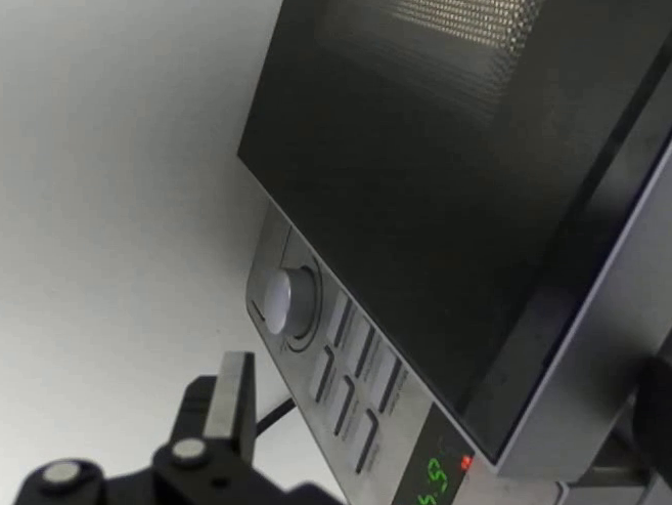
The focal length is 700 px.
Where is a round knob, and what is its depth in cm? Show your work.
Location: (288, 296)
Edge pixels: (287, 334), (290, 268)
Apparent span = sqrt((290 - 287)^2 + (334 - 268)^2) = 66 px
Physical span: about 2.9 cm
Distance from the camera = focal length * physical span / apparent span = 700 * 2.9 / 66 = 30.8 cm
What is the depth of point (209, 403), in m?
0.14
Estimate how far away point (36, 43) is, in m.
0.31
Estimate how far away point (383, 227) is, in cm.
22.0
